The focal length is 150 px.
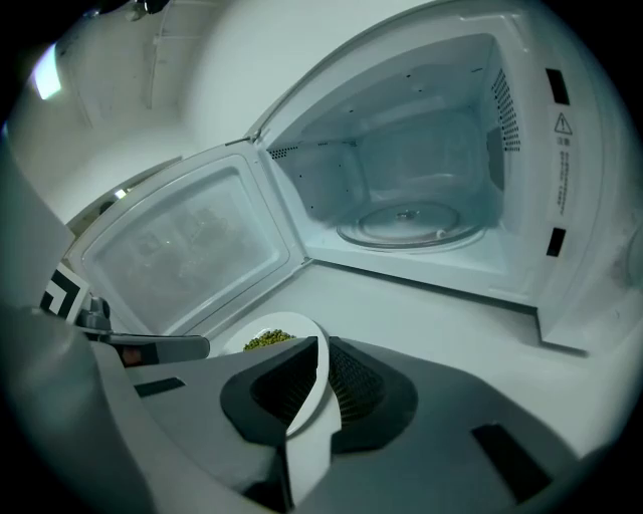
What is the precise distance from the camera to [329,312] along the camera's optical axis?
188 mm

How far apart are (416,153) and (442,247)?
0.878 ft

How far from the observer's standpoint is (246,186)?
20.2 centimetres

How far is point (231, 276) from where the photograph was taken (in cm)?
22.3

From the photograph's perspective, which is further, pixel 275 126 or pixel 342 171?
pixel 342 171

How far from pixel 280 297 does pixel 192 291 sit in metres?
0.142

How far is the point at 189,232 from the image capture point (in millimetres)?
174

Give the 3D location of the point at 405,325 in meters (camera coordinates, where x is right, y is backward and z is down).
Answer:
(0.085, -0.136, 0.066)

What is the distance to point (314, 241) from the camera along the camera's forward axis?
28.0 centimetres

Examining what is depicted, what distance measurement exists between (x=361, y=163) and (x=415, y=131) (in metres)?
0.158

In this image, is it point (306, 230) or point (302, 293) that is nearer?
point (302, 293)

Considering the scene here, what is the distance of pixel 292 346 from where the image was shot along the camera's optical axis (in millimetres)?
88

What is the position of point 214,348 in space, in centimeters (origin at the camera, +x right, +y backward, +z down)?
(-16.5, -18.5, 13.6)

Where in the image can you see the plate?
(301,326)

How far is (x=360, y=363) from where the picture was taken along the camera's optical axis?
69mm

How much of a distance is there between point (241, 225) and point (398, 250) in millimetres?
227

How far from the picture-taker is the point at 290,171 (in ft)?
0.784

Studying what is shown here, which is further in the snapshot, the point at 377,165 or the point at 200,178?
the point at 377,165
